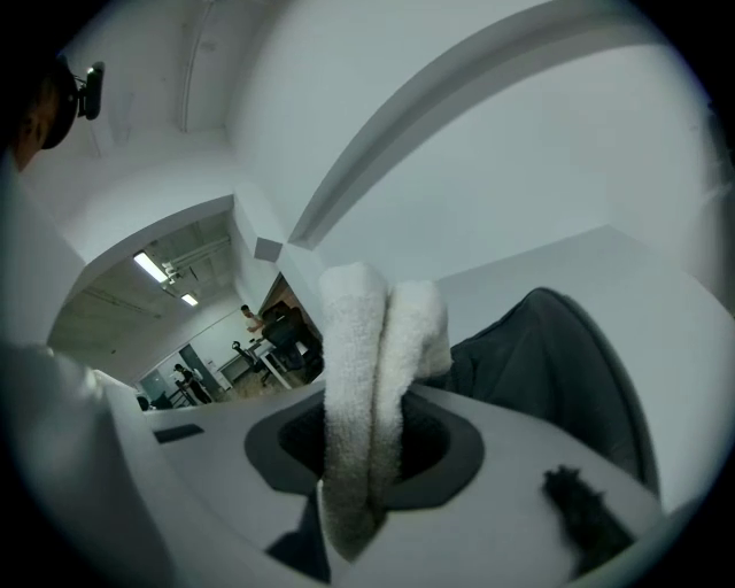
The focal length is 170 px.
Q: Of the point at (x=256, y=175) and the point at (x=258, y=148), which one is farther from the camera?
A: The point at (x=256, y=175)
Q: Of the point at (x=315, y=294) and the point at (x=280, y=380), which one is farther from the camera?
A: The point at (x=280, y=380)
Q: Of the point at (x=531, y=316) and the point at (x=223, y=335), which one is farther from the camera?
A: The point at (x=223, y=335)
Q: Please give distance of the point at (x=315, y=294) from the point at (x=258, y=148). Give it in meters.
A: ~1.25 m
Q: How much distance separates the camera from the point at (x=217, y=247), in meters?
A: ~2.60 m
